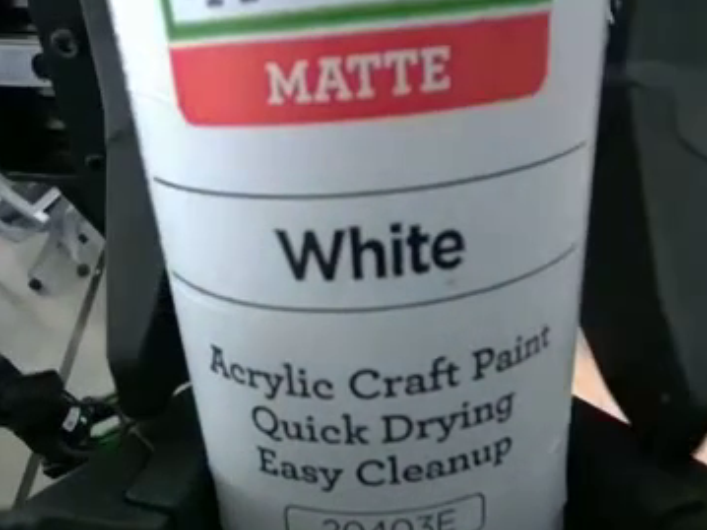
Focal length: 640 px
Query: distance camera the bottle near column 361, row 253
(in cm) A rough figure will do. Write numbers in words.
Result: Five centimetres.
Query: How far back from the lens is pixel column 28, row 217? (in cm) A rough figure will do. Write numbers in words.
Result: Three hundred centimetres.
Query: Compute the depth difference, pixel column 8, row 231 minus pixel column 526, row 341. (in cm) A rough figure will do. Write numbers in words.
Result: Two hundred ninety-eight centimetres.
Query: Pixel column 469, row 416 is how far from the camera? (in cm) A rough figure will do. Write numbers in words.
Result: Six centimetres.
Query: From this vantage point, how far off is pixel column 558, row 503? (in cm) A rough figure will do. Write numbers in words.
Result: Seven centimetres.
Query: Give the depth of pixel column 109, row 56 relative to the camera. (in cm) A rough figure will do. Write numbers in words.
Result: Nine centimetres.
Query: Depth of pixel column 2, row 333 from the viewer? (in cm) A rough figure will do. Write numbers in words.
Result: Two hundred ninety-nine centimetres.
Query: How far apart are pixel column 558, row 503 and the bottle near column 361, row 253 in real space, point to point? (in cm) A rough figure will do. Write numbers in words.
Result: Four centimetres.
